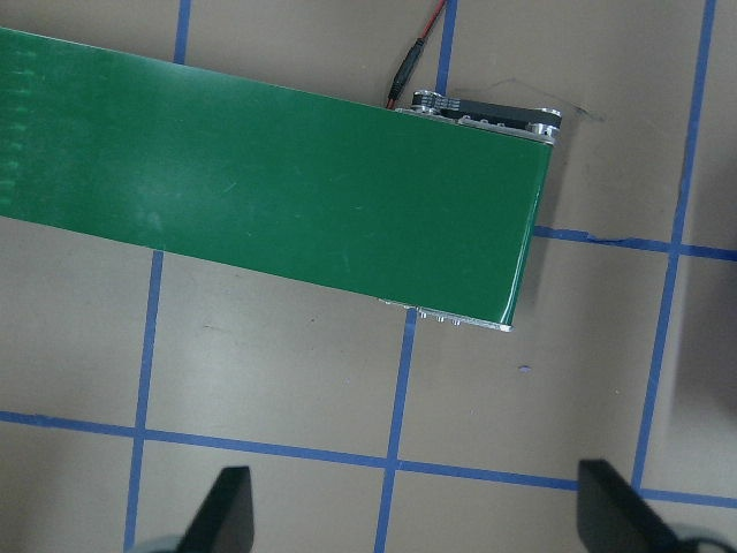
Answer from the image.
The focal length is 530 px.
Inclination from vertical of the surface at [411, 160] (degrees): 89
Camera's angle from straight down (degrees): 4
